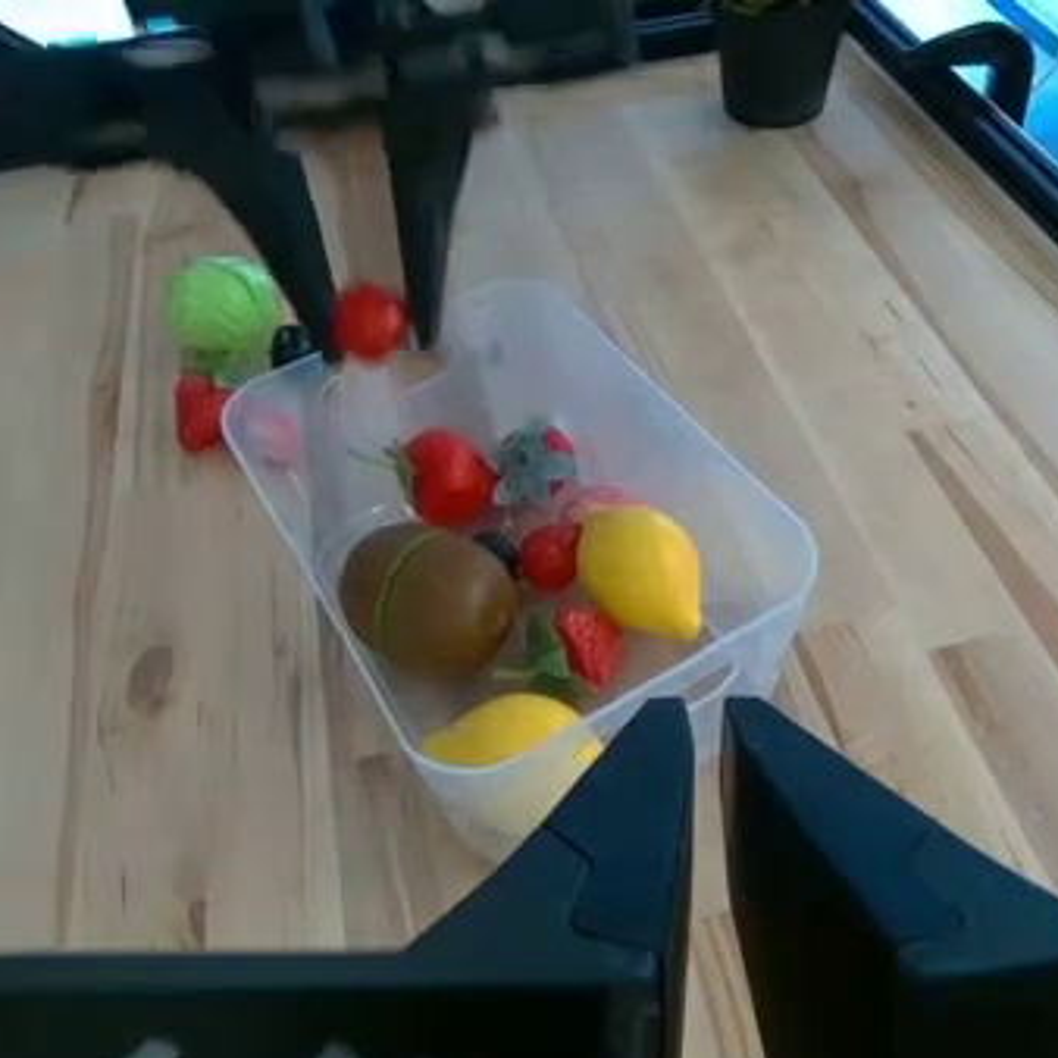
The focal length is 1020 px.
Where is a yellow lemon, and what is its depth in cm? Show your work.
Position in the image: (636, 549)
Opposite edges: (640, 508), (640, 630)
Size in the image = 630 - 508 = 122 px
Physical size: about 4.0 cm
Distance from the camera = focal length * physical size / size in the image = 1020 * 4.0 / 122 = 33.4 cm
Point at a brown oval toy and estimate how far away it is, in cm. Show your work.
Position in the image: (427, 590)
Opposite edges: (395, 659), (457, 536)
Size in the image = sqrt((457 - 395)^2 + (659 - 536)^2) = 138 px
Physical size: about 4.8 cm
Distance from the camera = focal length * physical size / size in the image = 1020 * 4.8 / 138 = 35.5 cm
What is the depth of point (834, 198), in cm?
59.2
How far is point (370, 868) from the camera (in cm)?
34.1
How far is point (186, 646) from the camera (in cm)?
40.3
